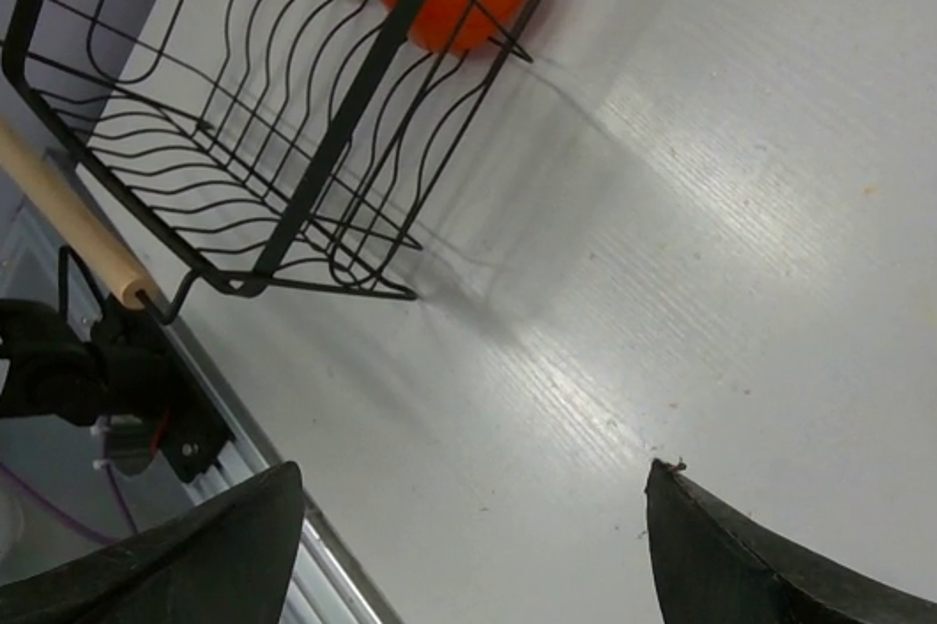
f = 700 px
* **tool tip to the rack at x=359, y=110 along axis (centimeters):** 23.2
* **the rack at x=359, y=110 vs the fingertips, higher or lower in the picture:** higher
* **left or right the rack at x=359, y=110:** left
